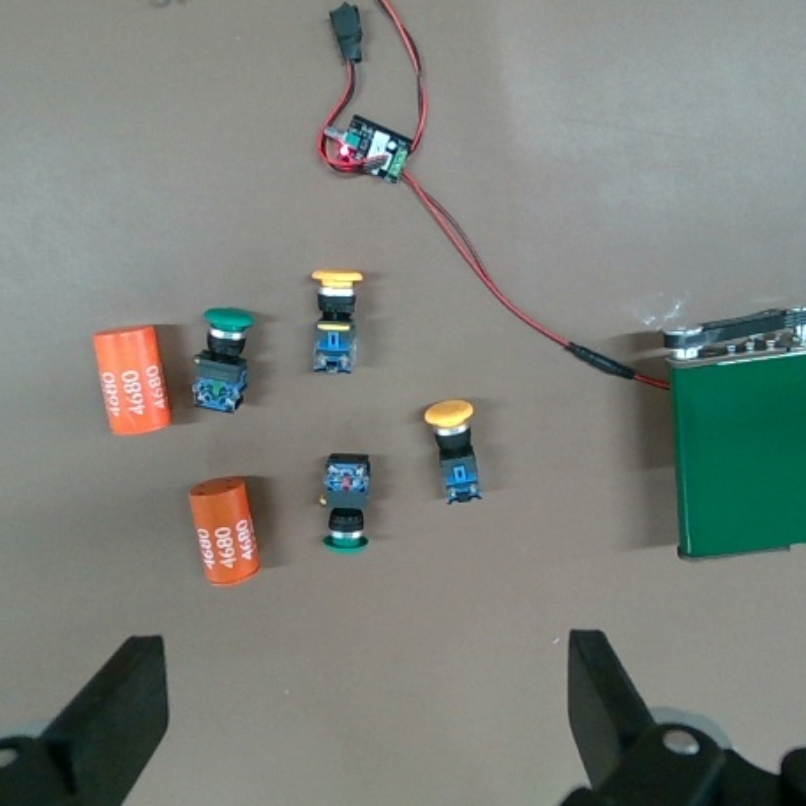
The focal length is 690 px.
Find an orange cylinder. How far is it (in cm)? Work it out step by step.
Location: (133, 381)
Edge pixels: (123, 329), (142, 433)
Span in the image = sqrt((142 - 123)^2 + (433 - 329)^2) = 106 px
Physical span ≈ 8.2 cm
Depth = focal length * physical span / span in the image = 690 * 8.2 / 106 = 53.4 cm
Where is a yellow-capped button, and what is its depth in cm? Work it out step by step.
Location: (450, 413)
Edge pixels: (425, 414), (471, 414)
Span in the image = 471 - 425 = 46 px
Physical span ≈ 3.6 cm
Depth = focal length * physical span / span in the image = 690 * 3.6 / 46 = 54.0 cm
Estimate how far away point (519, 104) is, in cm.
51.8
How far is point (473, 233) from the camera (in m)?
0.54
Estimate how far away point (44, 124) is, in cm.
52.4
